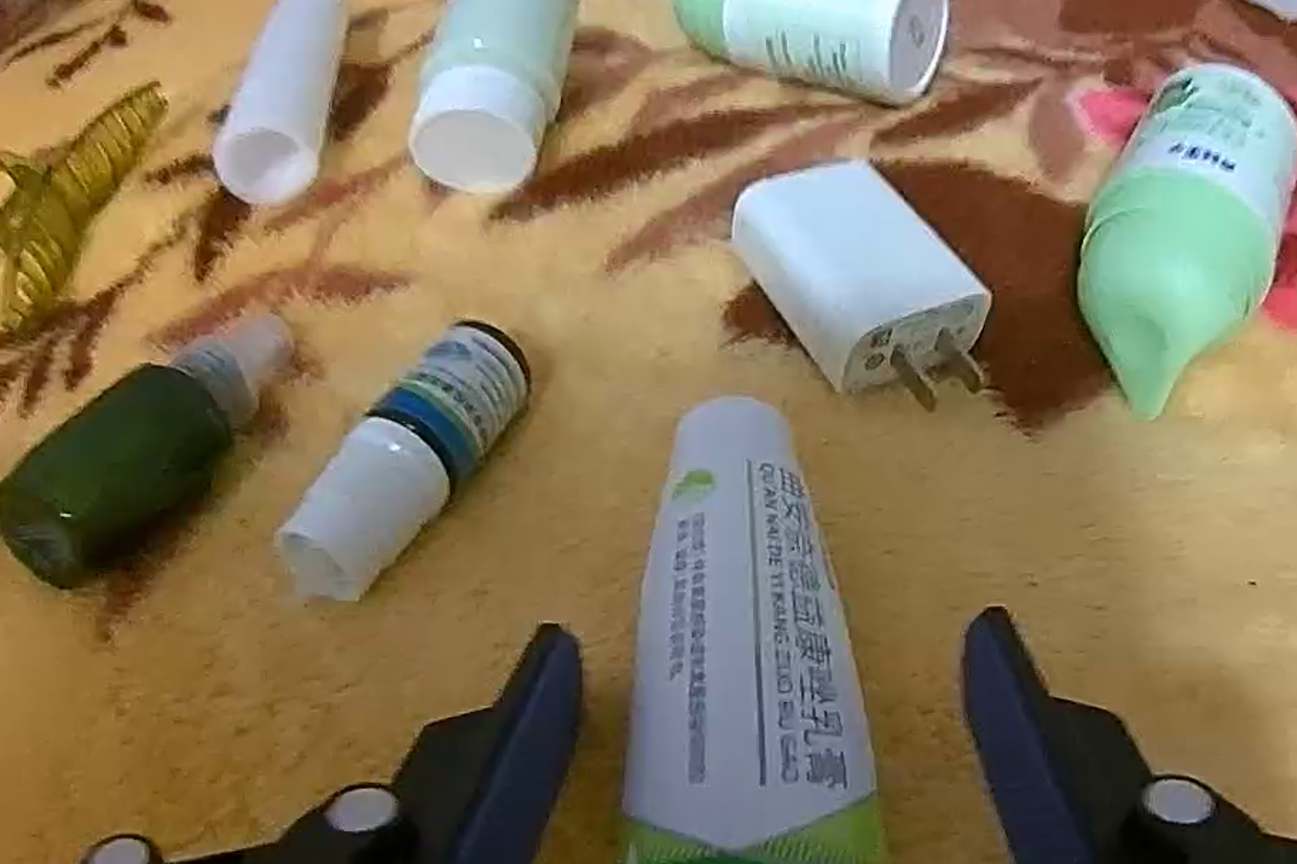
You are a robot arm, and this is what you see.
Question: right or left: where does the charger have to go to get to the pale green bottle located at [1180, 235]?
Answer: Right

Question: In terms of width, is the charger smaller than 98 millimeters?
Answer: Yes

